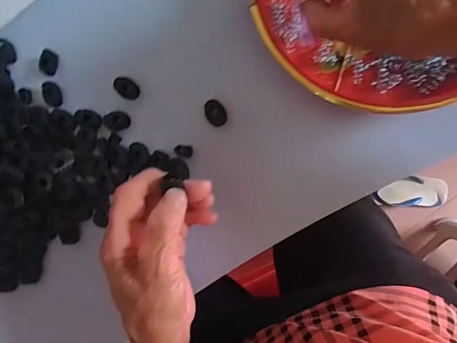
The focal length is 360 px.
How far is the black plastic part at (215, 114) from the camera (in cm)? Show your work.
Endpoints: (215, 99), (215, 126)
Actual span ≈ 2.4 cm
Span in the image = 126 − 99 = 27 px
Distance from the camera = focal length × actual span / span in the image = 360 × 2.4 / 27 = 32.0 cm
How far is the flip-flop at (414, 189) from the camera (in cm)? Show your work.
Endpoints: (372, 194), (448, 195)
Actual span ≈ 20.1 cm
Span in the image = √((448 − 372)² + (195 − 194)²) = 76 px
Distance from the camera = focal length × actual span / span in the image = 360 × 20.1 / 76 = 95.2 cm
